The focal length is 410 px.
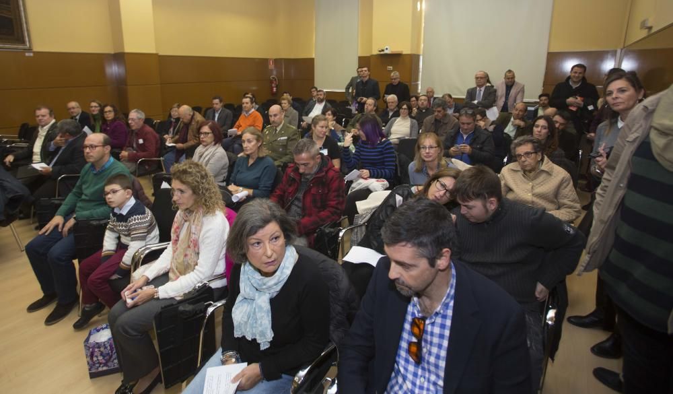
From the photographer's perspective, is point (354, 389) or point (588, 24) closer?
point (354, 389)

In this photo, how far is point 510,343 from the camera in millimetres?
1247

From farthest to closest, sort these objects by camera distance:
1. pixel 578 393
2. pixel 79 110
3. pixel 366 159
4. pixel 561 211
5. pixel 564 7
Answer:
pixel 564 7, pixel 79 110, pixel 366 159, pixel 561 211, pixel 578 393

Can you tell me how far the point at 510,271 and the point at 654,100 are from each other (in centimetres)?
93

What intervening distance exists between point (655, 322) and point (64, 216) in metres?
4.01

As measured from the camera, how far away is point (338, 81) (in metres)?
11.7

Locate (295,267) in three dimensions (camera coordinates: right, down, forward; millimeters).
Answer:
(-181, 310, 1801)

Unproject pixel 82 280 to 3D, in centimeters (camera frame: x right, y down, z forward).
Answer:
(-186, 61, 301)

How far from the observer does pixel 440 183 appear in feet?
8.11

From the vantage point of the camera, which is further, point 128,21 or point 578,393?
point 128,21

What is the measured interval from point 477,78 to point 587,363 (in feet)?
20.1

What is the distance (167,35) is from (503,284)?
10.1 meters

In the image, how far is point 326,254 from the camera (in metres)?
2.95

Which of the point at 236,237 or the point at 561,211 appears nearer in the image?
the point at 236,237

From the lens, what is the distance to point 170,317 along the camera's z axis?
2.06 m

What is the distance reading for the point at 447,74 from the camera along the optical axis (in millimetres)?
10039

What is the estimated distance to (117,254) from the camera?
289 cm

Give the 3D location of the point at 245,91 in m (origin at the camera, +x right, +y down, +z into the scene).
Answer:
(-2.62, -3.03, 11.80)

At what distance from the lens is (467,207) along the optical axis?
6.47 ft

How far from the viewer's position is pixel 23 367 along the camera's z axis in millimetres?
2686

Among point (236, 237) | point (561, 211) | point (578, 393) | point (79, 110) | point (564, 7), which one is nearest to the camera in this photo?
point (236, 237)

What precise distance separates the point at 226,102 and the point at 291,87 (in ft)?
7.19

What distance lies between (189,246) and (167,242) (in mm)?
570
